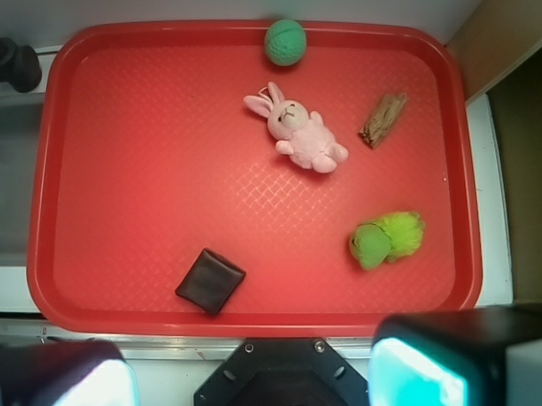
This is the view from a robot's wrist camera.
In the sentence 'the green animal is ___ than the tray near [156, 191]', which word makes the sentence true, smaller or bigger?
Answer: smaller
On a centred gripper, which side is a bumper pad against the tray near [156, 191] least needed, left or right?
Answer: right
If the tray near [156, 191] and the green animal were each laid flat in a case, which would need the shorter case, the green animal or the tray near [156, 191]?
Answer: the green animal
